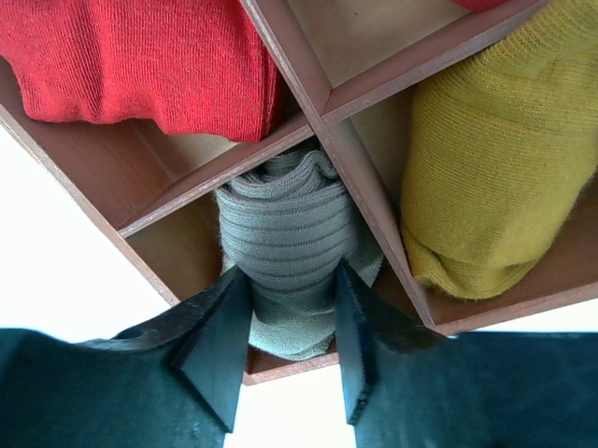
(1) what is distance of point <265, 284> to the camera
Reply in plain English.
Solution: The distance between the lens and point <265, 284> is 126 mm.
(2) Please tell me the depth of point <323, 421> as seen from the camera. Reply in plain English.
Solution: Point <323, 421> lies at roughly 252 mm from the camera.
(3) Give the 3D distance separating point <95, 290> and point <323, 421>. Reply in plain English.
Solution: A string stretched from point <95, 290> to point <323, 421> would measure 172 mm.
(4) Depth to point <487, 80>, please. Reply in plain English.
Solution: Point <487, 80> has a depth from the camera of 89 mm.
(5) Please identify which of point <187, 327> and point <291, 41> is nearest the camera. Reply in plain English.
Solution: When point <187, 327> and point <291, 41> are compared by distance to the camera, the closer is point <187, 327>.
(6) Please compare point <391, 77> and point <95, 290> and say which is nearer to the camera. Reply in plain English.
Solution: Measured from the camera, the closer of point <391, 77> and point <95, 290> is point <391, 77>.
